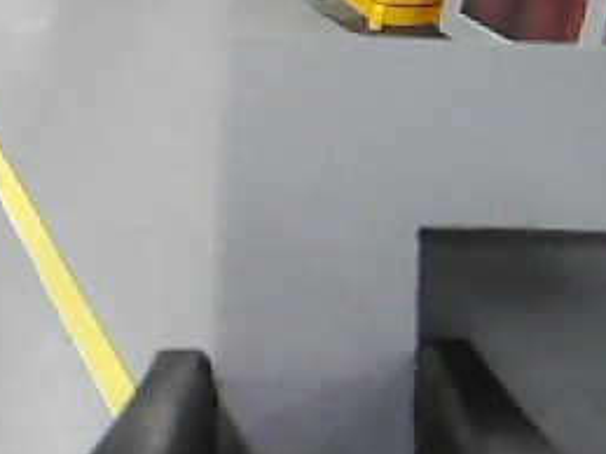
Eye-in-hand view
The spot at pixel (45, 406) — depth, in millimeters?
~1784 millimeters
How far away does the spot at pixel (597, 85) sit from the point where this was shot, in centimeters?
~12.2 centimeters
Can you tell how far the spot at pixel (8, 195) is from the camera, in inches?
~93.4 inches
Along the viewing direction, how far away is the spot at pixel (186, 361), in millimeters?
~112 millimeters
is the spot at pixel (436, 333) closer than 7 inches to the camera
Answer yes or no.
Yes
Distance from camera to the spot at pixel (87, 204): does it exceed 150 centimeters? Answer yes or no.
Yes
